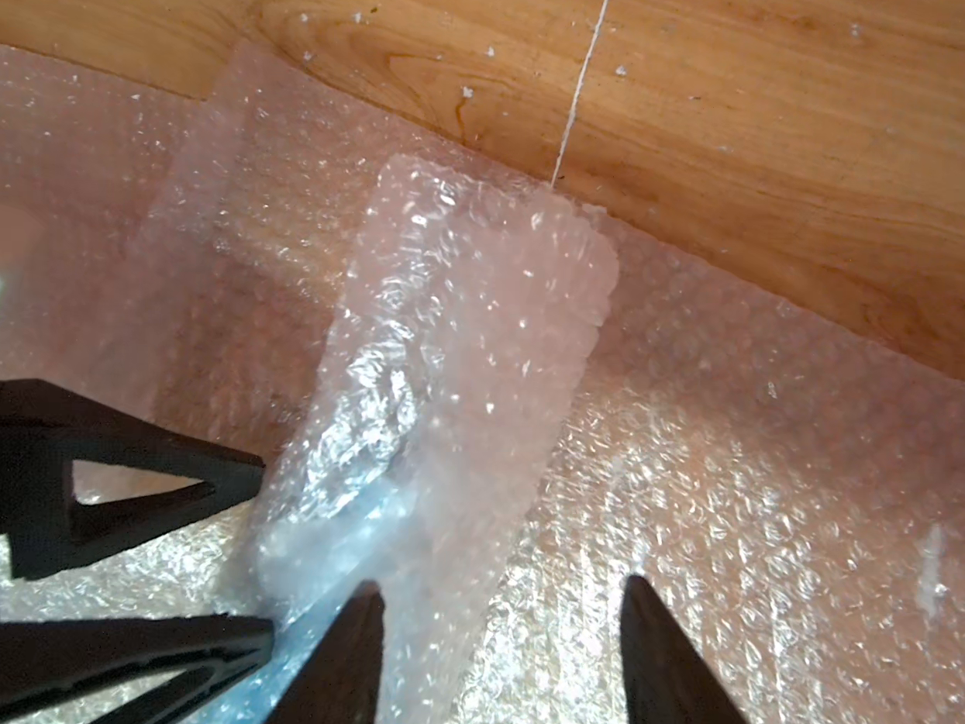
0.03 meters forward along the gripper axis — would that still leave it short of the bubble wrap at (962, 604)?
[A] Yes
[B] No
A
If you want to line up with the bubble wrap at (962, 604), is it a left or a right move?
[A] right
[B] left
A
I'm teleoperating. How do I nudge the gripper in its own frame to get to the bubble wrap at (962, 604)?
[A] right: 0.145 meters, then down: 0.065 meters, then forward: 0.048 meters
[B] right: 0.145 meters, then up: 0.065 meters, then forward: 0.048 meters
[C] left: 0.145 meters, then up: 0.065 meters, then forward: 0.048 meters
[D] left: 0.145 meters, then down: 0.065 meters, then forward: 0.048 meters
A
